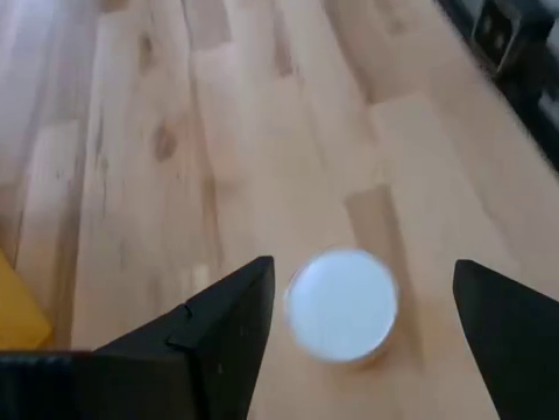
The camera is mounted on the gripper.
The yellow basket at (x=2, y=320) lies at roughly 0.183 metres from the camera.
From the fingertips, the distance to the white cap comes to 0.042 metres.
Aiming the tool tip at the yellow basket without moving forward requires 0.174 metres to the left and 0.057 metres down.
